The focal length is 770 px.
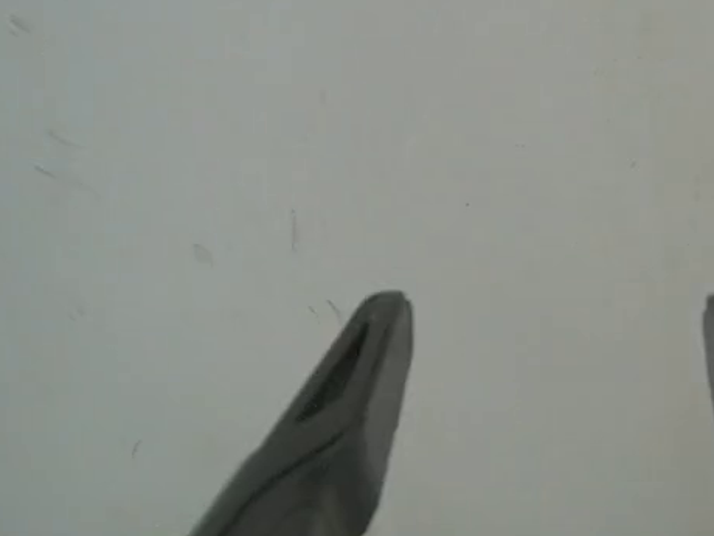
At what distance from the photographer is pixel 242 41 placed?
1.638 feet

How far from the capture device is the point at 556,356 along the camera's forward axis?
49.1 centimetres

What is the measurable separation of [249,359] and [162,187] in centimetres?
12.5

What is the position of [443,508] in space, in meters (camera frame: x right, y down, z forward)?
(0.060, 0.164, 0.538)

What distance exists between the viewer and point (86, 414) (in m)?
0.590

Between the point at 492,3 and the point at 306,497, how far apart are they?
1.388 ft

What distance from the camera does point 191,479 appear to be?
0.582 metres

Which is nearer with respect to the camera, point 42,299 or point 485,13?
point 485,13

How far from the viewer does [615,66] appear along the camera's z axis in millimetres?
441

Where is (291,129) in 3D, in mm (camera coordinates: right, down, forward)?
(-39, -87, 504)

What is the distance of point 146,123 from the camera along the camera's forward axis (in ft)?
1.731

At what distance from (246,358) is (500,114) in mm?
234

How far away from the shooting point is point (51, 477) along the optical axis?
2.003 ft

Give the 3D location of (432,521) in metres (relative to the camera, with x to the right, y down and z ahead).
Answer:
(0.053, 0.174, 0.542)

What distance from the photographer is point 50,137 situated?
0.546 meters

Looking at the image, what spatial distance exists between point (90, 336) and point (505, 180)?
297 mm

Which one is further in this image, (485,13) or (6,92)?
(6,92)

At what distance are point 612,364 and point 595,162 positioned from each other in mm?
133

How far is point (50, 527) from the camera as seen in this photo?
0.622m

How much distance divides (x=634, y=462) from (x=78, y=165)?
409mm
